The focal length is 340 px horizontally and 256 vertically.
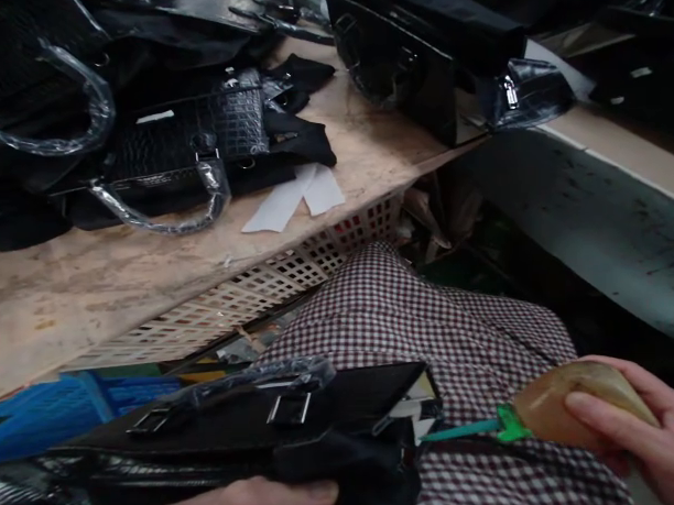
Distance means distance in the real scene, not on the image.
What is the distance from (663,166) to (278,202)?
0.413m

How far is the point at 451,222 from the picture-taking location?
93.6 centimetres

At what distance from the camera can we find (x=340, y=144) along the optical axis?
0.437 m

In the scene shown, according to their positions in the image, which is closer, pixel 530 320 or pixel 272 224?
pixel 272 224

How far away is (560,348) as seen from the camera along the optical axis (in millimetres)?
452

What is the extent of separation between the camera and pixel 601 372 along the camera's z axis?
0.220 meters

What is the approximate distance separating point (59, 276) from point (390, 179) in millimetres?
402

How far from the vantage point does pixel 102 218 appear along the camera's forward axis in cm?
42.2

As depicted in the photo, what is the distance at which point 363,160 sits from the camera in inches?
16.42

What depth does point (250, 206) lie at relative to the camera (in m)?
0.421

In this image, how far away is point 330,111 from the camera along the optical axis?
1.536 ft

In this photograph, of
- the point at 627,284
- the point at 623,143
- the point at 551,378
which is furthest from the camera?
the point at 627,284

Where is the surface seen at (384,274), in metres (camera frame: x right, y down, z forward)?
(0.071, 0.040, 0.497)

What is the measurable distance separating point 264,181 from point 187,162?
0.081 m

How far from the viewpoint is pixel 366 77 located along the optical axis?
42.8cm

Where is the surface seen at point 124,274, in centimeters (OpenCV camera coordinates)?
(-22.9, 3.1, 40.8)

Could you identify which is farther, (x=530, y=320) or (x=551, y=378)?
(x=530, y=320)

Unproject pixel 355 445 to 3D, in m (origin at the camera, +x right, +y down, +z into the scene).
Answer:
(0.010, 0.130, 0.181)

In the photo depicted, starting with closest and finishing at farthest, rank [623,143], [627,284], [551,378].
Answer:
1. [551,378]
2. [623,143]
3. [627,284]

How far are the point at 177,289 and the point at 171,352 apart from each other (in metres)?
0.343

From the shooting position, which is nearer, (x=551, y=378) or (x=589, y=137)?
(x=551, y=378)

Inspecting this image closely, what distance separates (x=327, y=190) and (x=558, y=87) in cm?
26.4

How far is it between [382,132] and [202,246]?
287 millimetres
